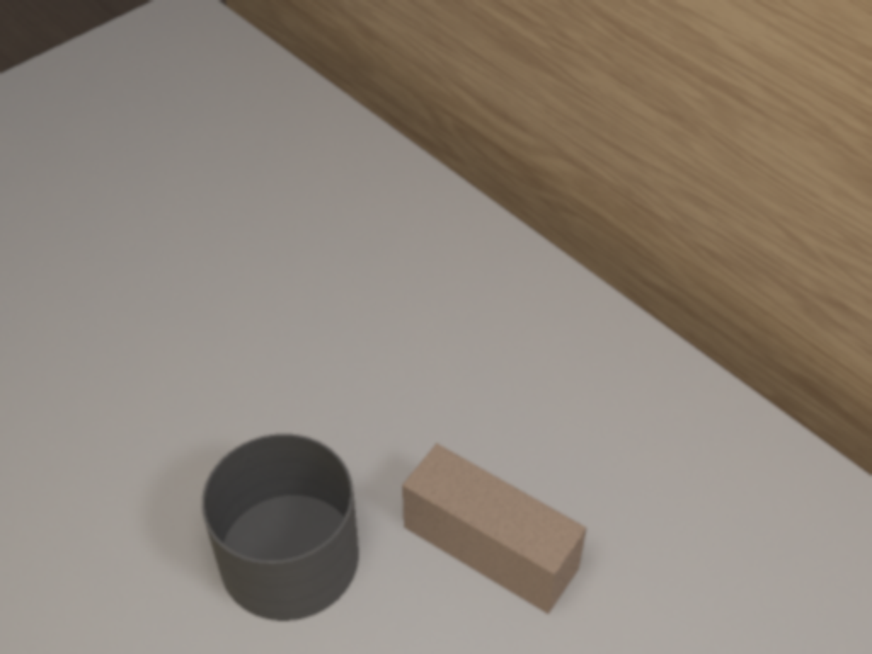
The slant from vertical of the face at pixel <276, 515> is 90°.
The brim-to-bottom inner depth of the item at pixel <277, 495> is 0.096 meters.
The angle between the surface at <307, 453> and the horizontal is 90°.
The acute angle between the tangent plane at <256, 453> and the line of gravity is 0°.
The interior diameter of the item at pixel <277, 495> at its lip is 0.121 meters.
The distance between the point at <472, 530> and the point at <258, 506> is 0.212 meters.
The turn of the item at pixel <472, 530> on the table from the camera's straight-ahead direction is 56°.
